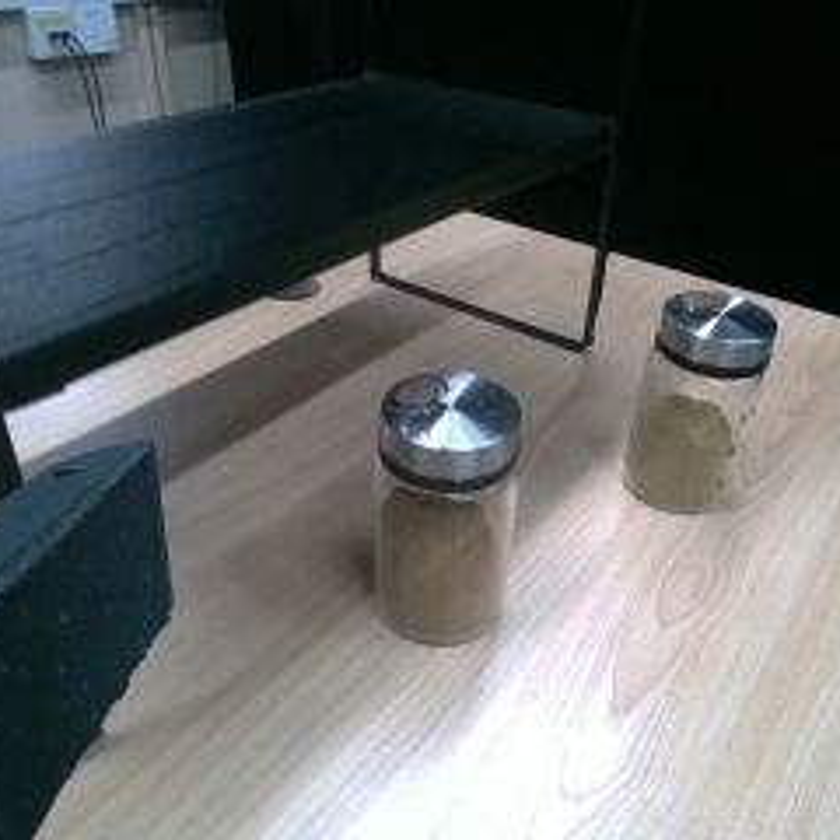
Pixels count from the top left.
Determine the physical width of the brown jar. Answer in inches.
3

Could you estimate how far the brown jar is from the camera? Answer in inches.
14

